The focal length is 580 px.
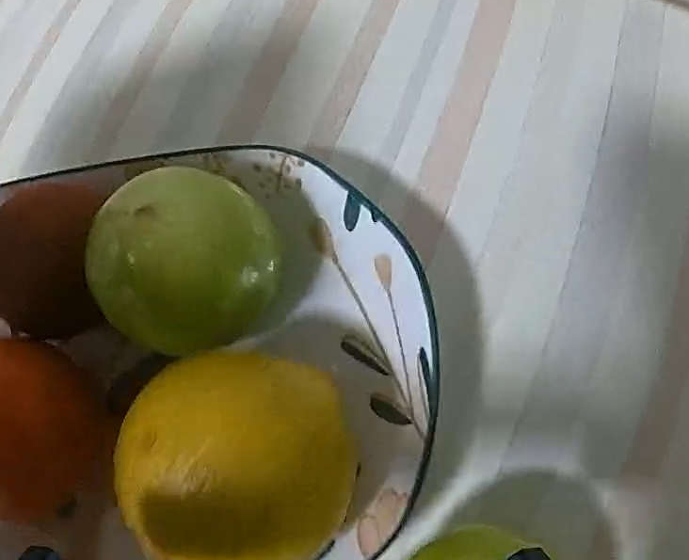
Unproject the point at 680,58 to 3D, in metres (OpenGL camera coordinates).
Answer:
(0.135, 0.095, -0.195)

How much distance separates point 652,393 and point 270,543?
0.412ft

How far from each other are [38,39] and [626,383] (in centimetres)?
32.6

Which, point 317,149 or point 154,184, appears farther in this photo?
point 317,149

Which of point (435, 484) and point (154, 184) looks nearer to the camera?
point (154, 184)

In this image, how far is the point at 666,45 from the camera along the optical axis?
0.197 m

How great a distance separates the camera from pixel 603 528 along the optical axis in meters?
0.156

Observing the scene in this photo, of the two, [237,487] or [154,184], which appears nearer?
[237,487]

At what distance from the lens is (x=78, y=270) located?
0.542 ft

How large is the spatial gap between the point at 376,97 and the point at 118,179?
0.325 ft

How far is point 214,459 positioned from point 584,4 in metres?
0.222

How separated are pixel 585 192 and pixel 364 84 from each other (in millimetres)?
91

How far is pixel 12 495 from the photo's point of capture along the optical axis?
0.150 meters

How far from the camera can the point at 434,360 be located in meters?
0.152

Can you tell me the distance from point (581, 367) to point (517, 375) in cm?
2.1

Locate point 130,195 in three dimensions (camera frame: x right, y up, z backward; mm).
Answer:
(-55, 24, -145)

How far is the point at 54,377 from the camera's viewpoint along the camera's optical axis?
0.532 feet

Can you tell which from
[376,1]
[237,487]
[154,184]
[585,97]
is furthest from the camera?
[376,1]

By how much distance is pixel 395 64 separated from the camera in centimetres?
21.7

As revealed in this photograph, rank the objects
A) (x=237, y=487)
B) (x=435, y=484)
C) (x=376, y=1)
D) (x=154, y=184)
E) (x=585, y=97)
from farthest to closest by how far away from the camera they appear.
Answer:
(x=376, y=1), (x=585, y=97), (x=435, y=484), (x=154, y=184), (x=237, y=487)

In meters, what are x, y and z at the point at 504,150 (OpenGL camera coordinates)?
(0.056, 0.047, -0.198)

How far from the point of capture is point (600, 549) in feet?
0.505

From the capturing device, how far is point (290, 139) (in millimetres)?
217
